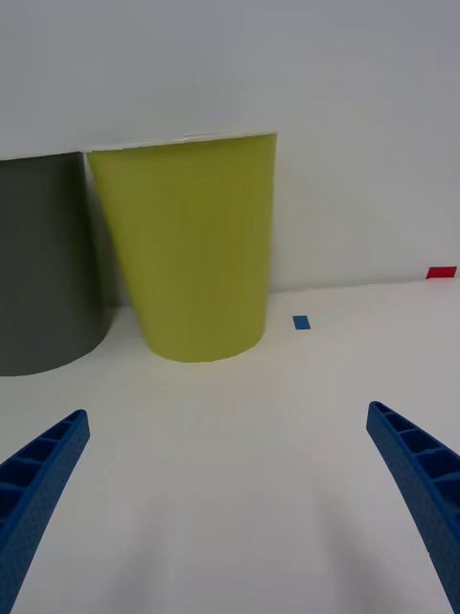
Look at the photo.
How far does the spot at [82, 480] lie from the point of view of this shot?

291 millimeters

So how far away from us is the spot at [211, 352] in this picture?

425 millimeters

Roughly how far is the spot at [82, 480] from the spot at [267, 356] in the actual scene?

226 millimeters

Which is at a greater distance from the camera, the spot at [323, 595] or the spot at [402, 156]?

the spot at [402, 156]

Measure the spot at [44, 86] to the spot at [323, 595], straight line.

562 millimeters

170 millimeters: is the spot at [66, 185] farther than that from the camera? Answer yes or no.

yes

